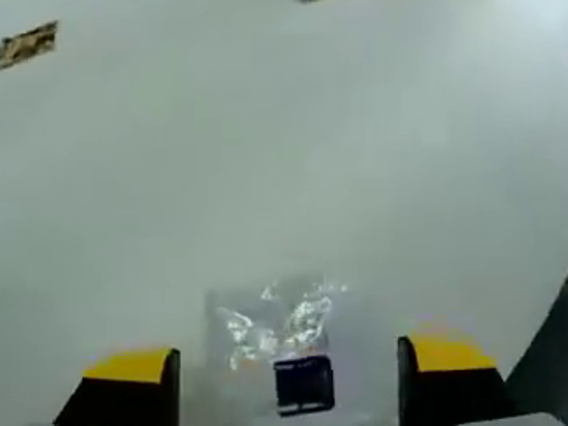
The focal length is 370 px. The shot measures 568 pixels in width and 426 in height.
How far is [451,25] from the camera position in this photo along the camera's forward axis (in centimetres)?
29.0

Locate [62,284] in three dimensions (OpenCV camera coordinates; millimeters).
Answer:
(-100, 35, 145)

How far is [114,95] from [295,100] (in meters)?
0.117

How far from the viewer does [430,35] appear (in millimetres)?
274

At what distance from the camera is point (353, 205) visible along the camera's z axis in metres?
0.175

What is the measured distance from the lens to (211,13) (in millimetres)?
276

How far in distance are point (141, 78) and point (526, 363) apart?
0.903ft

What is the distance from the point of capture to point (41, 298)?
14.0 cm

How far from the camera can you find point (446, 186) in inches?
7.23

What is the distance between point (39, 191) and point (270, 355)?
0.147m

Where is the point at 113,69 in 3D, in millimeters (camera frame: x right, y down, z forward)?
(-122, -99, 230)

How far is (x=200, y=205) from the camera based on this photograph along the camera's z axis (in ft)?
0.564

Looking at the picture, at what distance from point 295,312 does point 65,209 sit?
0.124m

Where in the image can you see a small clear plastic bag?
[283, 358]

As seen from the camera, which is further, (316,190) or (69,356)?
(316,190)

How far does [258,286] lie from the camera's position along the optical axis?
0.498 feet

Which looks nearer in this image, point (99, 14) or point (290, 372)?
point (290, 372)

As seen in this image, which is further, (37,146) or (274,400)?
(37,146)
